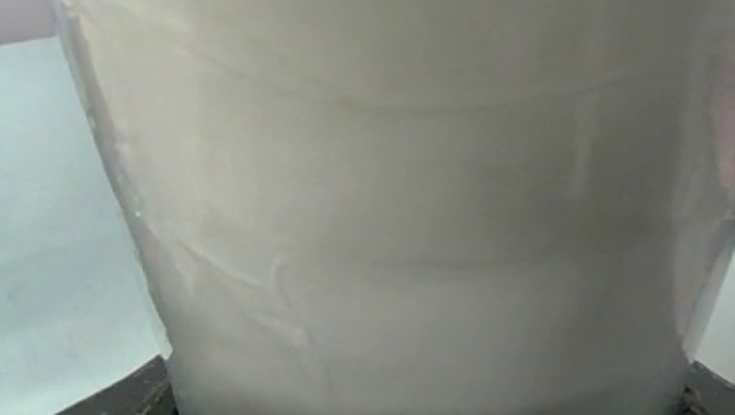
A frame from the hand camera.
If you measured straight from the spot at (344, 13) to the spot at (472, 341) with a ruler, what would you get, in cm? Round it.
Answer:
roughly 3 centimetres
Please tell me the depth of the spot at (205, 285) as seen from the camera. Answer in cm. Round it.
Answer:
roughly 7 centimetres
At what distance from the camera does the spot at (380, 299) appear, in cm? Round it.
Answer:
roughly 7 centimetres
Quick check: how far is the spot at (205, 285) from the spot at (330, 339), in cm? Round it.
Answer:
roughly 1 centimetre
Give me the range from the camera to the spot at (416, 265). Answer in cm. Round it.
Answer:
roughly 6 centimetres
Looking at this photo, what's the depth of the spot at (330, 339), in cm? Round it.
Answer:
roughly 7 centimetres
